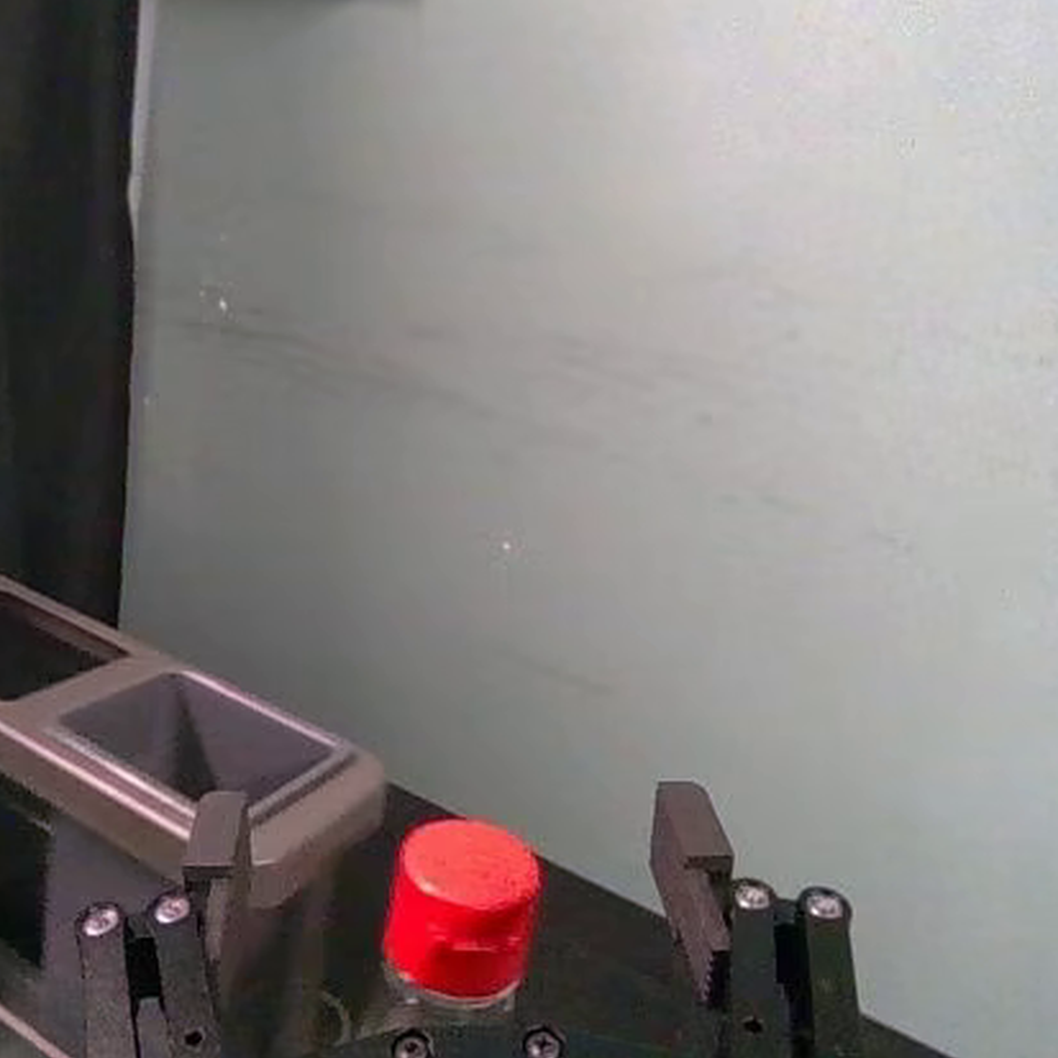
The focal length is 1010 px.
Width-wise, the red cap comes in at 3 cm.
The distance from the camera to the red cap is 20 cm.
